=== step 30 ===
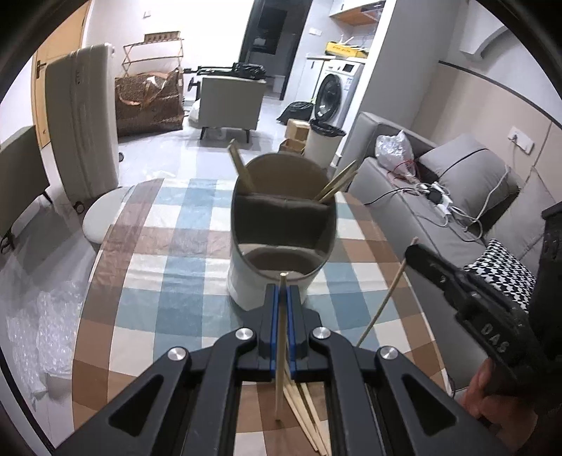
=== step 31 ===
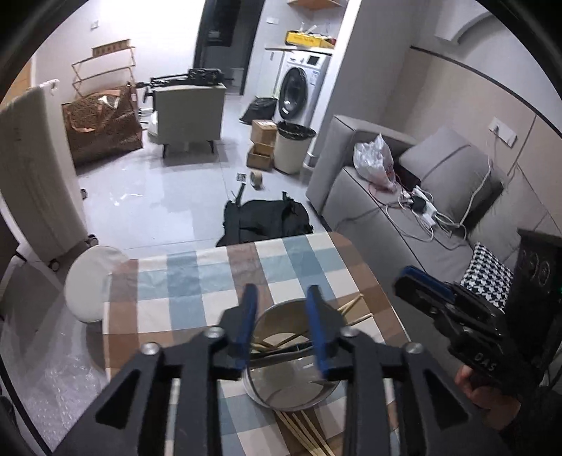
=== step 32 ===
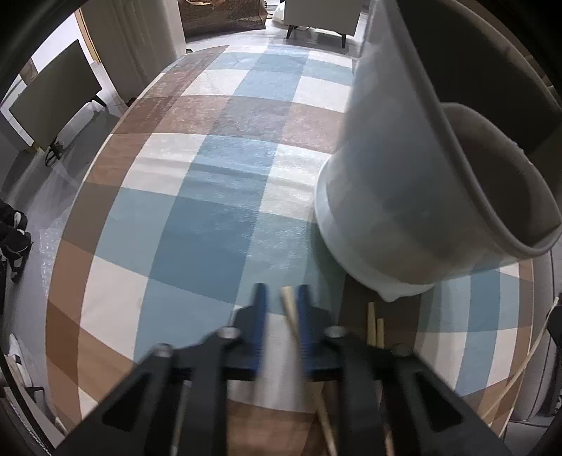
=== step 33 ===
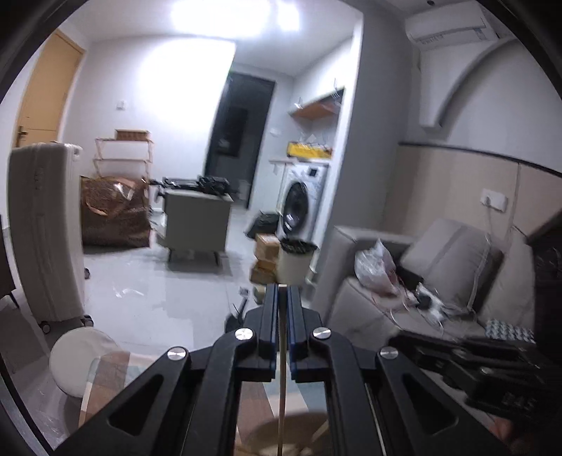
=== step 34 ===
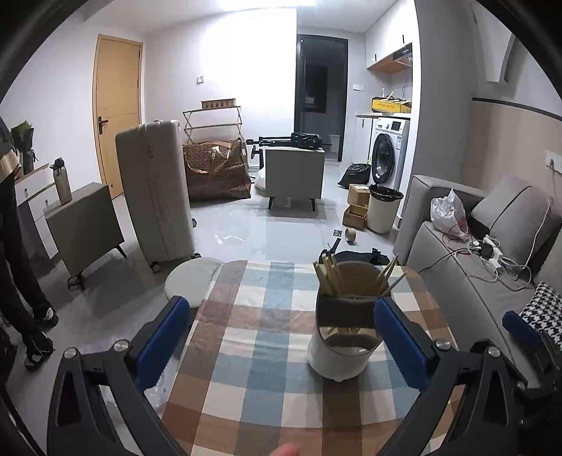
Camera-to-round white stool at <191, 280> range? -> The round white stool at <191, 280> sits about 74.8 centimeters away.
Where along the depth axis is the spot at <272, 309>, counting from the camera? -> 45.3 centimeters, roughly.
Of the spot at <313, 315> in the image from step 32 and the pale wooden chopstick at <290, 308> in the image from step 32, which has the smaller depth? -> It's the spot at <313, 315> in the image from step 32.
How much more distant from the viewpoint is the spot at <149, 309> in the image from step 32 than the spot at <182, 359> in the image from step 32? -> Something like 4.9 centimeters.
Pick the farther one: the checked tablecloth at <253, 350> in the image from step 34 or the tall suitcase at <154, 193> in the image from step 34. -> The tall suitcase is more distant.
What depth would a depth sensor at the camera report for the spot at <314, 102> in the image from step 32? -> Its depth is about 18.5 centimeters.
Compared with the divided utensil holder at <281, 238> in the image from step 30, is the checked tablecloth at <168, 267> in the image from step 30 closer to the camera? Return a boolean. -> False
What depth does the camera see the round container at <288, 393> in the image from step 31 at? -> Looks like 19.8 centimeters.
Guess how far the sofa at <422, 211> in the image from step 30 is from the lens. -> It's about 63.7 centimeters away.
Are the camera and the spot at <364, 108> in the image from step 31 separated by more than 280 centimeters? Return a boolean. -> False
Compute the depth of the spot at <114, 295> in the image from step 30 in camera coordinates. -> About 23.7 centimeters from the camera.
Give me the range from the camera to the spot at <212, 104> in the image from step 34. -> Around 197.9 centimeters.
